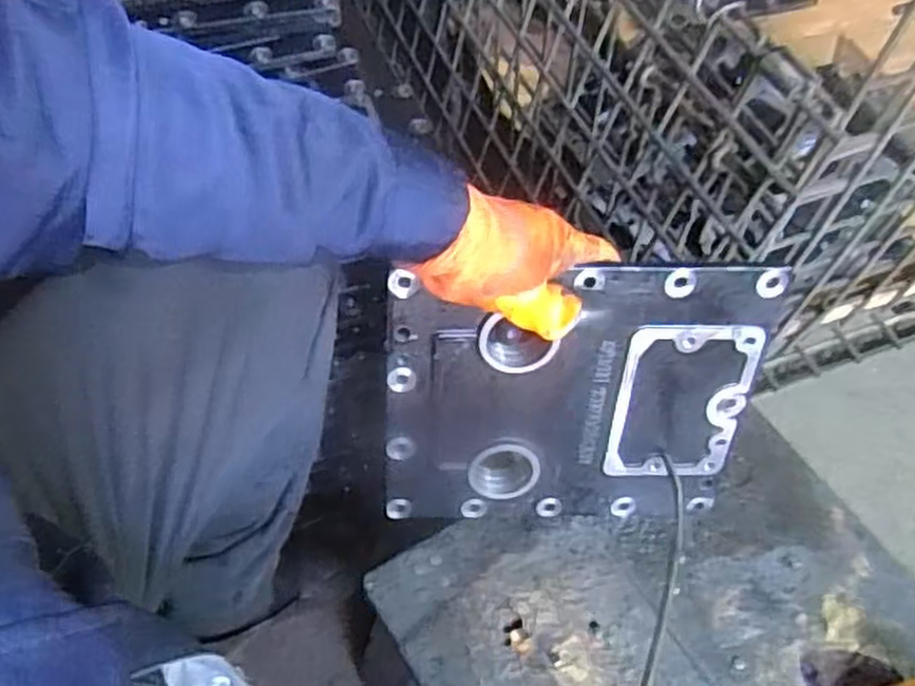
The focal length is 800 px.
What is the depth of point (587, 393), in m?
0.551
